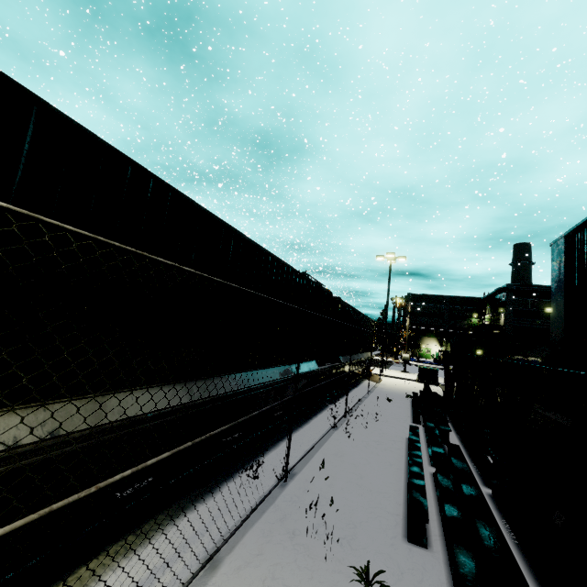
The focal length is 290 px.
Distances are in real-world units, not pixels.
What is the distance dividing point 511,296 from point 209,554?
60037mm

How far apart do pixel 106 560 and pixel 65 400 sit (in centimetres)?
177

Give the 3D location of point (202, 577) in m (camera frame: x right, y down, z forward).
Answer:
(-0.96, 2.99, 3.09)

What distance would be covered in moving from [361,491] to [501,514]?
2.38 metres

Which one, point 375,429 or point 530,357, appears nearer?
point 375,429

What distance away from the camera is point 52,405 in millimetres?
2445

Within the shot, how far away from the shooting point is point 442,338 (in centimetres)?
6669

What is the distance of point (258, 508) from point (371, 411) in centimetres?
803

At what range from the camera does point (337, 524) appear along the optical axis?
167 inches

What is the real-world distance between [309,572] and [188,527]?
4.95 ft

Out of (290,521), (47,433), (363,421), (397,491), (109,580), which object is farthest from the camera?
(363,421)

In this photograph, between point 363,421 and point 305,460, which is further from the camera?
point 363,421

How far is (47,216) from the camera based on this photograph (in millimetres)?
2385

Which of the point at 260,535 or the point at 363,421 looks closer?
the point at 260,535

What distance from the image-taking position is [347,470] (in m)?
5.98

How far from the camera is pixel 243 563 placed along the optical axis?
335cm

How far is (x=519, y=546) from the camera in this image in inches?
167

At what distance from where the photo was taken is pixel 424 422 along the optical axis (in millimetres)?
10508

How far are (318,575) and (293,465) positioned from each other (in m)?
2.51

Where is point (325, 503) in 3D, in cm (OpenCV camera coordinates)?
(51, 338, 472)

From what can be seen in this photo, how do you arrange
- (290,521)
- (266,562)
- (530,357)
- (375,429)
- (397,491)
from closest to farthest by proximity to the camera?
1. (266,562)
2. (290,521)
3. (397,491)
4. (375,429)
5. (530,357)

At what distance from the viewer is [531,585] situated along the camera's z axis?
353 cm

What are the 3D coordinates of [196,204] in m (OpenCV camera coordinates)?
(-1.31, -1.21, 3.97)
